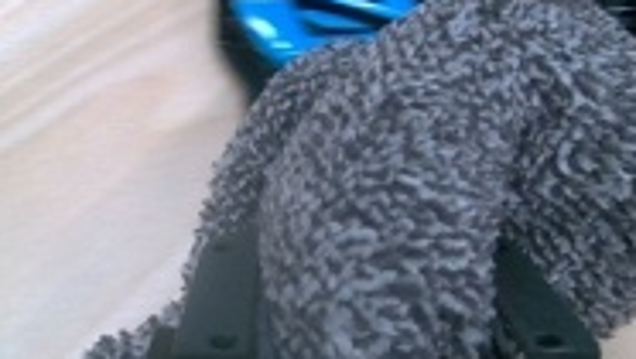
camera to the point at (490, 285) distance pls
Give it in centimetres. 7.5 cm
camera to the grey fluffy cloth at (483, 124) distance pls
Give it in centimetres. 8.3 cm
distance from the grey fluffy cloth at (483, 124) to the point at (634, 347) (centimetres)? 8.0 cm
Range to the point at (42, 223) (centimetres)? 13.2 cm
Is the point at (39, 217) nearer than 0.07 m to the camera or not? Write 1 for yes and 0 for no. 0
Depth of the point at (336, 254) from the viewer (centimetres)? 7.4 cm
